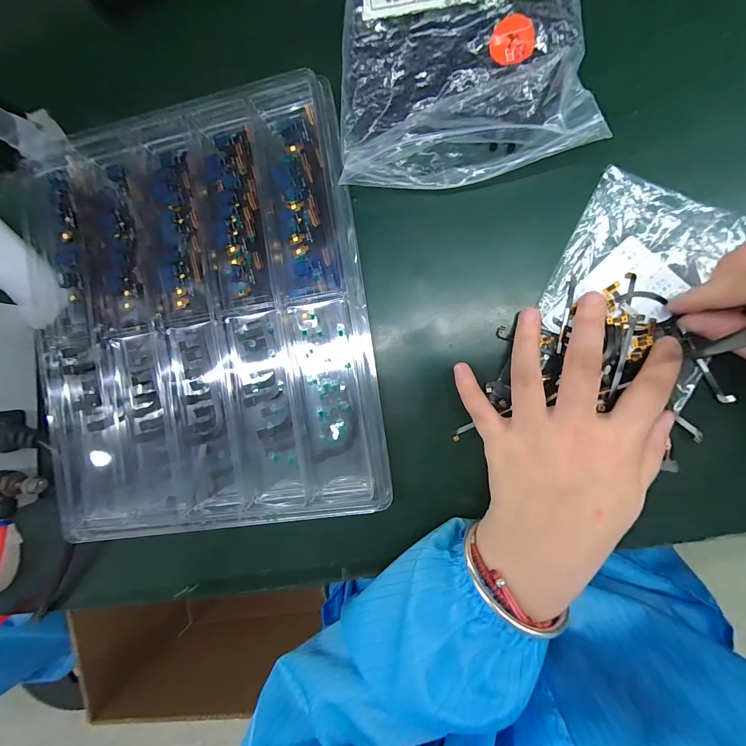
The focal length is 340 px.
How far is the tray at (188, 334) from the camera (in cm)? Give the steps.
Endpoints: (170, 107), (229, 528)
Physical span ≈ 28.6 cm
Span in pixels = √((229 − 170)² + (528 − 107)²) = 425 px
Depth = focal length × physical span ÷ span in pixels = 340 × 28.6 ÷ 425 = 22.9 cm
